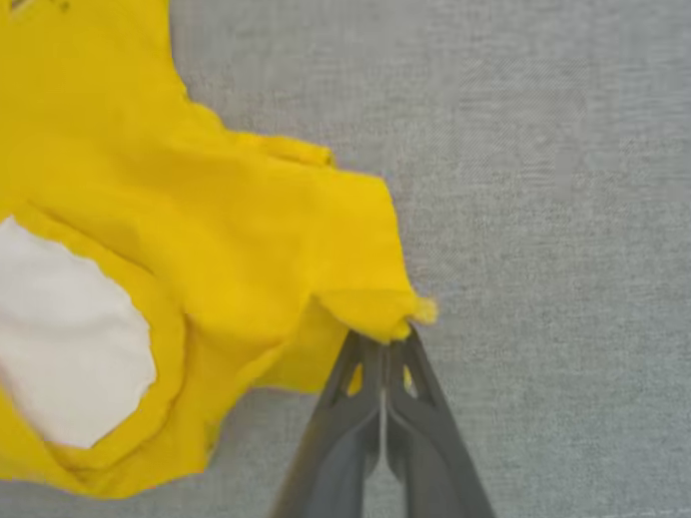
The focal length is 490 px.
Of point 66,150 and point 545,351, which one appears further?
point 66,150

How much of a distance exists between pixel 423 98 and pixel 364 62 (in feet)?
0.077

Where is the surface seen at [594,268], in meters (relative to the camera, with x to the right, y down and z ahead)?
(0.076, 0.003, 0.147)

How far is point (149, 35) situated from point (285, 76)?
48mm

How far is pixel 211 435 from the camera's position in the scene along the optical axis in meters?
0.143

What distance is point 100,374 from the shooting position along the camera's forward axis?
0.499ft

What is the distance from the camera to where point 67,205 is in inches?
6.15

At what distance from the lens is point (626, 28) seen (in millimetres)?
162

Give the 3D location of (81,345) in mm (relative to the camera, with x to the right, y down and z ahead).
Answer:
(-81, 27, 152)

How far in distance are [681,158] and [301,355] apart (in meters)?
0.133

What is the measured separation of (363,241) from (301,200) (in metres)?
0.021

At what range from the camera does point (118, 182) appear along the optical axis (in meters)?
0.161

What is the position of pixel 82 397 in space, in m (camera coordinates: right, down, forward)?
(-0.081, 0.043, 0.153)

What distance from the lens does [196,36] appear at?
0.575 ft

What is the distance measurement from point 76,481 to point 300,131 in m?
0.129

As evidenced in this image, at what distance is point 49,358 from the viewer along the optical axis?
0.505ft

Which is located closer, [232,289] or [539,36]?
[232,289]

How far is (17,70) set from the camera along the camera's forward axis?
0.174m

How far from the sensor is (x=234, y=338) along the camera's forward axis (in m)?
0.138

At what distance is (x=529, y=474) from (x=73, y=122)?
18.4cm

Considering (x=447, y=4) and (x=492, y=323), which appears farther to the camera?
(x=447, y=4)
